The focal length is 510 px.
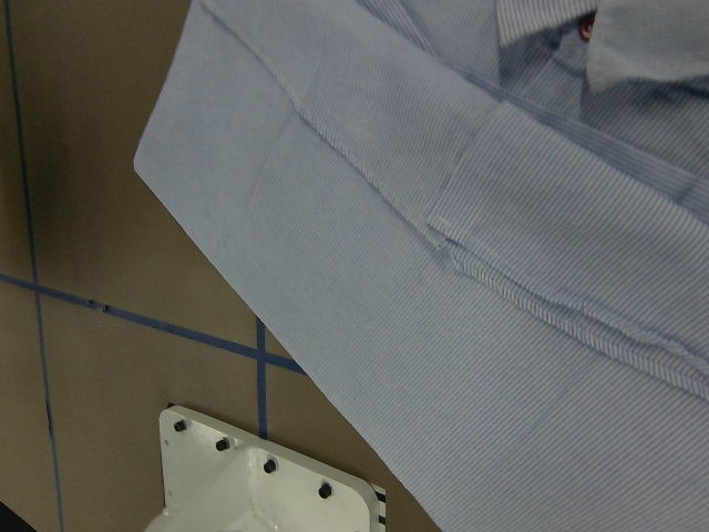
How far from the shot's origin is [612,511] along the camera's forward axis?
296 mm

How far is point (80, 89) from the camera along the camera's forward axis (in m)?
0.54

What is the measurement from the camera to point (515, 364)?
1.040 ft

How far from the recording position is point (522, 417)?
31.9 cm

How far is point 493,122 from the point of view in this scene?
296mm

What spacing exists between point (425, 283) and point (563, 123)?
127 millimetres

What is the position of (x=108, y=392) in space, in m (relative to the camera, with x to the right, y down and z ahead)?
(-0.291, 0.151, 0.601)

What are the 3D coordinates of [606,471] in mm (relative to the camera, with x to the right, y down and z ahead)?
(145, 120, 295)

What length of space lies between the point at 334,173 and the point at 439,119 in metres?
0.09

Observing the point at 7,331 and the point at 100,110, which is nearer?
the point at 100,110

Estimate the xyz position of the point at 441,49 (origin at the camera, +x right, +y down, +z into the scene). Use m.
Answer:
(0.053, -0.133, 0.317)

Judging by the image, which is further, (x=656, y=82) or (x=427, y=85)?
(x=427, y=85)

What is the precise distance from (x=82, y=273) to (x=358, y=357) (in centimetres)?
38.6

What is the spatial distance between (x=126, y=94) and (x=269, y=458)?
370mm

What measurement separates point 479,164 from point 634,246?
0.10 m

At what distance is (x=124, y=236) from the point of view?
1.756ft

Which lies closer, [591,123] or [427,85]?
[591,123]

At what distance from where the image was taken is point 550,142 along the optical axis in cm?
28.1

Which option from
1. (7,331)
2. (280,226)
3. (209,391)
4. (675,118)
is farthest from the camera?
(7,331)

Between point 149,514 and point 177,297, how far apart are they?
282 mm

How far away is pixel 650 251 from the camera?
0.27 meters

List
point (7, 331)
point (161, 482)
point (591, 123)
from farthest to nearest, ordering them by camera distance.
point (7, 331) → point (161, 482) → point (591, 123)

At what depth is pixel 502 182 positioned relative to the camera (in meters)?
0.30
